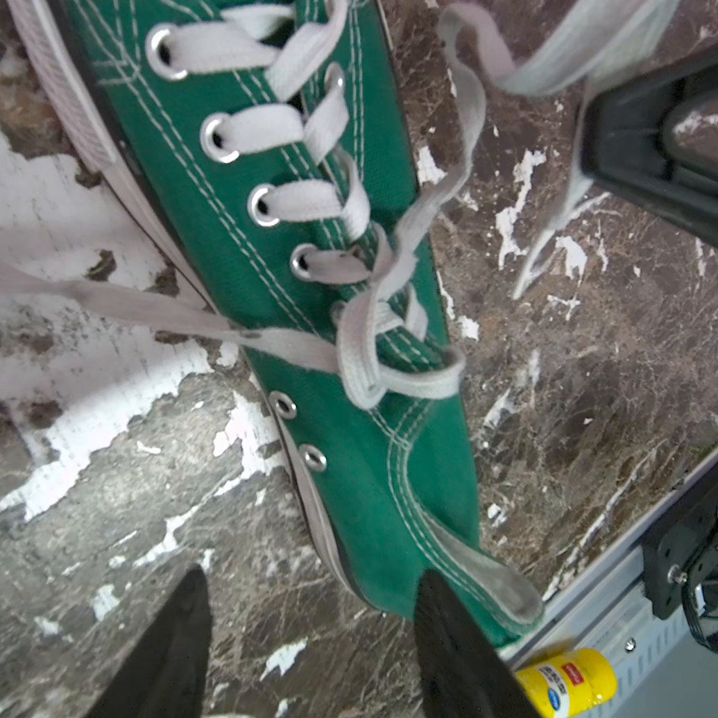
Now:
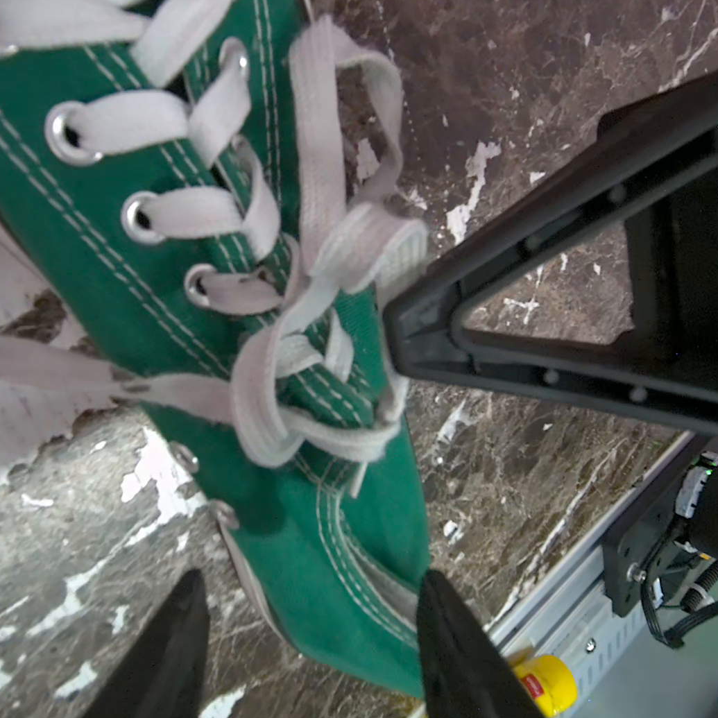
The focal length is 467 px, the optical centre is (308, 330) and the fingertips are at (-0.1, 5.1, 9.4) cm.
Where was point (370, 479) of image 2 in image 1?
[428, 445]
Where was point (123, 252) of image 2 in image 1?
[247, 232]
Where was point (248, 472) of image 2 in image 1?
[336, 419]
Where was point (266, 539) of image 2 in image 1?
[347, 479]
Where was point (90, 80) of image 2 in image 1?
[235, 96]
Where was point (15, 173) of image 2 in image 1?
[178, 167]
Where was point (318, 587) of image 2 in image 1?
[389, 528]
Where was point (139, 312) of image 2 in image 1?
[257, 281]
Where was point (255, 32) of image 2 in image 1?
[350, 58]
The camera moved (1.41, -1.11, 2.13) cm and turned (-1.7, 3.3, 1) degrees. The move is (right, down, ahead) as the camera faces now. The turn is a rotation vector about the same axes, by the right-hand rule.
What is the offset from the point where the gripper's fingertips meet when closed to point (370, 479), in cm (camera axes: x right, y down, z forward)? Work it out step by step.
Same point in image 1: (428, 445)
Lens distortion: small
Corrected for the turn = (428, 445) rotated by (1.7, -3.3, -1) degrees = (401, 427)
Parallax in y = 427 − 479 = -52 px
Pixels from centre = 427 − 330 = 97 px
Depth = (focal length × move down − pixels from centre × move ahead) ÷ parallax = (467 × (-1.11) − 97 × 2.13) ÷ (-52) = (-518.37 − 206.61) ÷ (-52) = -724.98 ÷ (-52) = 13.9 cm
Right of the camera ≈ 1.8 cm
Down from the camera ≈ 4.2 cm
Offset = (right, down, depth) − fingertips = (1.8, 4.2, 13.9) − (-0.1, 5.1, 9.4) = (1.9, -0.9, 4.5) cm
Between the fingers? no
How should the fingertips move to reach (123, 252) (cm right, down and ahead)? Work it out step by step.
Same point in image 1: (247, 232)
Lens distortion: small
Corrected for the turn = (247, 232) rotated by (1.7, -3.3, -1) degrees = (217, 218)
Parallax in x = 217 − 123 = 94 px
Pixels from centre = 217 − 308 = -91 px
Depth = (focal length × move right − pixels from centre × move ahead) ÷ parallax = (467 × 1.41 − (-91) × 2.13) ÷ 94 = (658.47 − (-193.83)) ÷ 94 = 852.3 ÷ 94 = 9.1 cm
Right of the camera = (x − centre x) × depth ÷ focal length = (123 − 308) × 9.1 ÷ 467 = -3.6 cm
Down from the camera = (y − centre y) × depth ÷ focal length = (252 − 330) × 9.1 ÷ 467 = -1.5 cm
Offset = (right, down, depth) − fingertips = (-3.6, -1.5, 9.1) − (-0.1, 5.1, 9.4) = (-3.5, -6.6, -0.3) cm
Between the fingers? no
